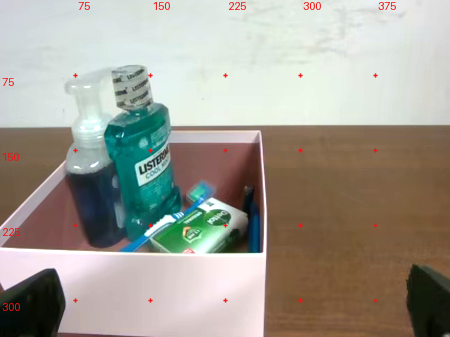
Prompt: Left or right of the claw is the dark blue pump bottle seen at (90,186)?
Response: Left

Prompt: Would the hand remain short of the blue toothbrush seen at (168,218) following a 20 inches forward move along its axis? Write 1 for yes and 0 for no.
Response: 0

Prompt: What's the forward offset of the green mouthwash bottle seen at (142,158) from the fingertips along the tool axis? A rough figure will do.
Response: 8 inches

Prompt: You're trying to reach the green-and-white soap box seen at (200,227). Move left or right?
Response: Left

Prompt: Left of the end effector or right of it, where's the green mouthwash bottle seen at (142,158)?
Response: Left

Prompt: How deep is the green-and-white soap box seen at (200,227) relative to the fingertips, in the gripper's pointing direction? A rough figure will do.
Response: 8 inches

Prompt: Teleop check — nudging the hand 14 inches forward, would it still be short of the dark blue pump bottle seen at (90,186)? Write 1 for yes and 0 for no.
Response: 0

